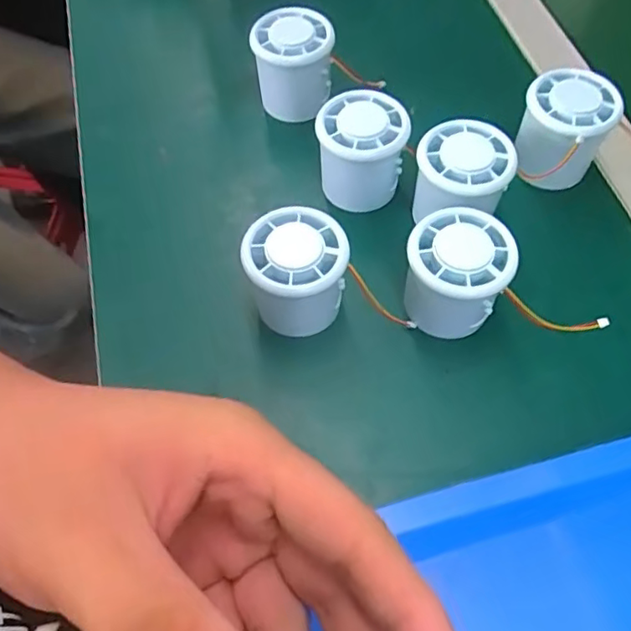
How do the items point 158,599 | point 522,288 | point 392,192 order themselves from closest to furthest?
point 158,599 → point 522,288 → point 392,192

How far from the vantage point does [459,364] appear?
1.153ft

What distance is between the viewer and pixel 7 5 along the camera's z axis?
828 millimetres

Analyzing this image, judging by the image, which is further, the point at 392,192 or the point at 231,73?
the point at 231,73

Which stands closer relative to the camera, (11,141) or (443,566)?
(443,566)

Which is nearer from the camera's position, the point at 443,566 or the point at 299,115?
the point at 443,566

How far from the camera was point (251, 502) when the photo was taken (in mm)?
167

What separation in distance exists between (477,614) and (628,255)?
0.782 feet

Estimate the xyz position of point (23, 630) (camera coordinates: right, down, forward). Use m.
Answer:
(-0.134, 0.145, 0.276)

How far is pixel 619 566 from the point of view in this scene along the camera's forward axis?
0.975 ft

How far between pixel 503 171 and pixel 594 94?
0.089 meters

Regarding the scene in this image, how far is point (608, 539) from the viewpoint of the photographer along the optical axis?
0.300 meters

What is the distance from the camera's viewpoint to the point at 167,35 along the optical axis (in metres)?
0.522

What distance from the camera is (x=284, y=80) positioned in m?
0.422

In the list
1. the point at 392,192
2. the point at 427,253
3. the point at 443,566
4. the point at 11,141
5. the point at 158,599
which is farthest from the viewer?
the point at 11,141

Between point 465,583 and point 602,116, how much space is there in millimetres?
284

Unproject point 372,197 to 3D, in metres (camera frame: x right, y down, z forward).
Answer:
(0.039, -0.080, 0.407)

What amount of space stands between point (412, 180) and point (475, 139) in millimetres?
45

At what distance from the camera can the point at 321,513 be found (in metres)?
0.162

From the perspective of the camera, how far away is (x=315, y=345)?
361mm

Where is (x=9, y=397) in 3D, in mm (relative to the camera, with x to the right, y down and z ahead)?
(-99, 26, 195)

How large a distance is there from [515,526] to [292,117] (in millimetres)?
325

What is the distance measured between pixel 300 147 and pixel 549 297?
0.669 ft
